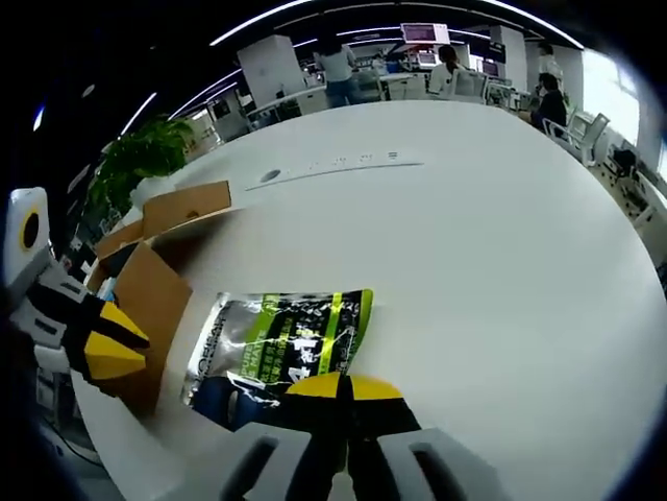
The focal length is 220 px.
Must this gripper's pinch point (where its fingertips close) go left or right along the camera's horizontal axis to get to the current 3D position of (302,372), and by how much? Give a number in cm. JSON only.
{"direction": "left", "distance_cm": 3.7}

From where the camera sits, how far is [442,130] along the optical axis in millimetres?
349

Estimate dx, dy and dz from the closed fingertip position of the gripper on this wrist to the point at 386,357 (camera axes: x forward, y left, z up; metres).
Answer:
(0.004, -0.016, 0.000)

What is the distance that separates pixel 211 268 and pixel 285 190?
0.154 metres

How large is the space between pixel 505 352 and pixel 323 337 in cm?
12.5

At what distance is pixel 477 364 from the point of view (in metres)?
0.112

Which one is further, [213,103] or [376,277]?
[213,103]

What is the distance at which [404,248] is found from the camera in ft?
0.601

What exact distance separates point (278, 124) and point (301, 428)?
3.207 ft

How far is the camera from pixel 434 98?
1.576 meters

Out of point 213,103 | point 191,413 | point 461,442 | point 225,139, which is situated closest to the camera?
point 461,442

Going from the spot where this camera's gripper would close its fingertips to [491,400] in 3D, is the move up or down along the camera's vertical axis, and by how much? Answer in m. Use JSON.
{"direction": "down", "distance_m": 0.024}

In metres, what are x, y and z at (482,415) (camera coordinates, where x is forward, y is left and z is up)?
(0.091, -0.083, -0.087)

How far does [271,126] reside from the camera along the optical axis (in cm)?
75.3

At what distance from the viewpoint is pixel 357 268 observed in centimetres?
18.2

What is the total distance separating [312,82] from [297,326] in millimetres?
5427

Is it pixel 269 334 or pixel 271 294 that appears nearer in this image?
pixel 269 334

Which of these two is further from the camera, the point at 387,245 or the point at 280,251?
the point at 280,251

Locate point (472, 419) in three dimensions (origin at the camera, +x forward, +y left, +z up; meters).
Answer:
(0.092, -0.077, -0.088)

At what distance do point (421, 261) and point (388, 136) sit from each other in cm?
32.0

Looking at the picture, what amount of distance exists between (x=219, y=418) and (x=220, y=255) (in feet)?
0.626

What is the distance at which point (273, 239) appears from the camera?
23.2cm

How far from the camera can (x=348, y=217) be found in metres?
0.226

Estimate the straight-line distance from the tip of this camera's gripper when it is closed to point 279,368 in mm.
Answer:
54

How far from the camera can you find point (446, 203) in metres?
0.208

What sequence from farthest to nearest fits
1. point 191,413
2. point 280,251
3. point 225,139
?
point 225,139
point 280,251
point 191,413

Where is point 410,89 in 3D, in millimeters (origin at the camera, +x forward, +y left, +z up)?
(1864, -799, 2168)
